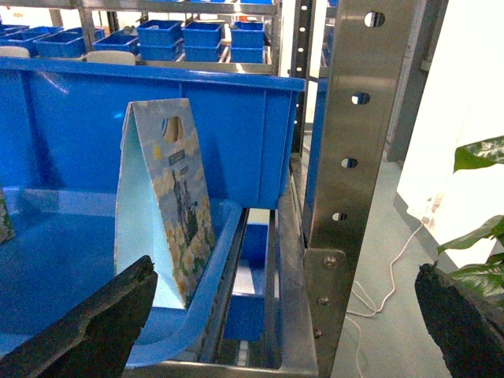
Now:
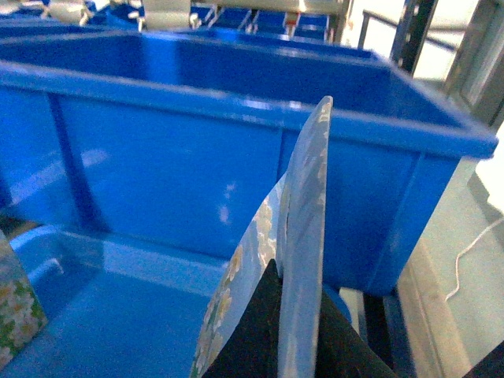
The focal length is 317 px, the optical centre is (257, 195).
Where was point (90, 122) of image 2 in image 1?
[50, 94]
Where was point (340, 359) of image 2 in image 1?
on the gripper
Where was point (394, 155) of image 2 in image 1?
[249, 94]
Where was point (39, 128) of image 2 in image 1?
[10, 103]
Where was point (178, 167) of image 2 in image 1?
[115, 121]
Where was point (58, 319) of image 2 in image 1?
[24, 235]
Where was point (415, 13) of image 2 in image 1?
[299, 50]
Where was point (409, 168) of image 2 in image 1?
[260, 102]
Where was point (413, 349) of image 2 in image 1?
[282, 218]
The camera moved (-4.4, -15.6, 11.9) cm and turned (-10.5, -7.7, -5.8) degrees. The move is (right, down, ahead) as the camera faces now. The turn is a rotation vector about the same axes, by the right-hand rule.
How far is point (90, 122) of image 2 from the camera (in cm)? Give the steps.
Same point in image 1: (50, 94)
Lens distortion: small
With the camera's turn undone = (50, 94) rotated by (10.5, 7.7, 5.8) degrees = (106, 17)
Shift in y = 17 - 122 = -105 px
Pixels from centre = 17 - 195 = -178 px
Depth = (focal length * move down - pixels from centre * move ahead) / shift = (317 * (-15.6) - (-178) * 11.9) / (-105) = (-4945.2 - (-2118.2)) / (-105) = -2827 / (-105) = 26.9 cm
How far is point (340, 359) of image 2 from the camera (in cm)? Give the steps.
Same point in image 1: it moves with the camera, so can't triangulate
Depth ≈ 6.2 cm
